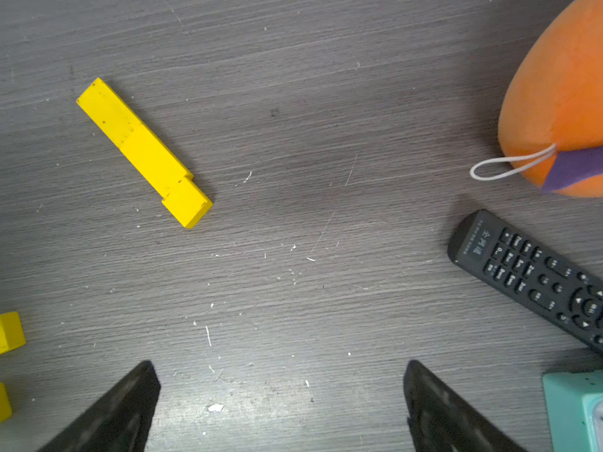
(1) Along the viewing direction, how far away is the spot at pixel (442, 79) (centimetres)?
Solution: 23 cm.
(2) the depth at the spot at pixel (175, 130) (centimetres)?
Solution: 23 cm.
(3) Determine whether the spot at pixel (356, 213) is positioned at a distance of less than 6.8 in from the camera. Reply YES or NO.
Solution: NO.
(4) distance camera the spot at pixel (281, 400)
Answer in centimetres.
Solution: 21 cm.
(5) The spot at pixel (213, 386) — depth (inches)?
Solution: 8 in.
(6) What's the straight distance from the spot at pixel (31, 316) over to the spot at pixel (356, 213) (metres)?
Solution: 0.31 m.
